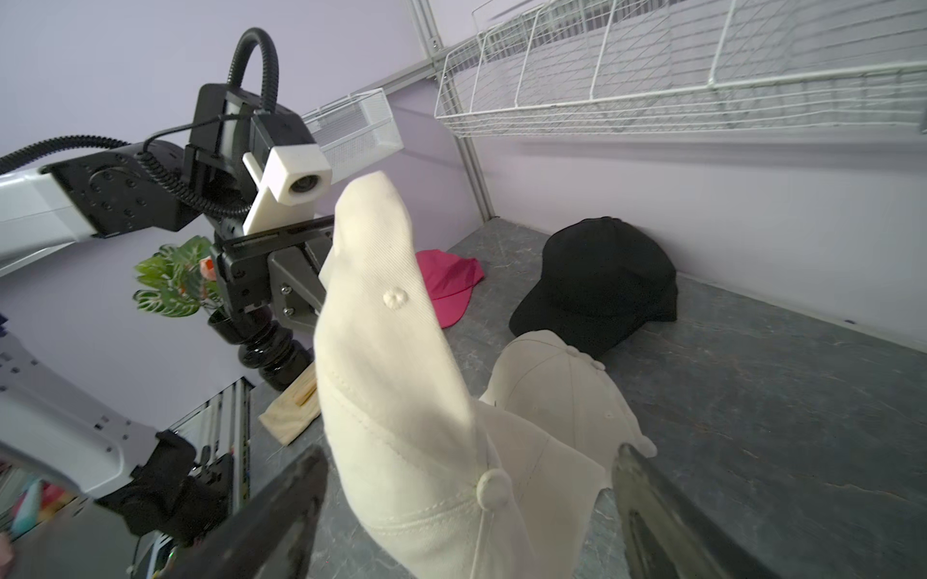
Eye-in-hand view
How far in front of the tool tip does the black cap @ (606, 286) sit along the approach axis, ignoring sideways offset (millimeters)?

about 307mm

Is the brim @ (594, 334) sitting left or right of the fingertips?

right

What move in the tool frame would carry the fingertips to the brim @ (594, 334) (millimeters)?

173mm right / 172mm down / 308mm forward

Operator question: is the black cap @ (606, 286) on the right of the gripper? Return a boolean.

true

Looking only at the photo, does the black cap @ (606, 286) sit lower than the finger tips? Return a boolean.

false

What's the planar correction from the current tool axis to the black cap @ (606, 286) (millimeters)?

176mm right / 102mm down

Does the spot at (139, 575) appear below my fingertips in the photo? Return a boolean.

true

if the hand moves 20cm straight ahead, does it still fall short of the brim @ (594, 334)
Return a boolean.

true

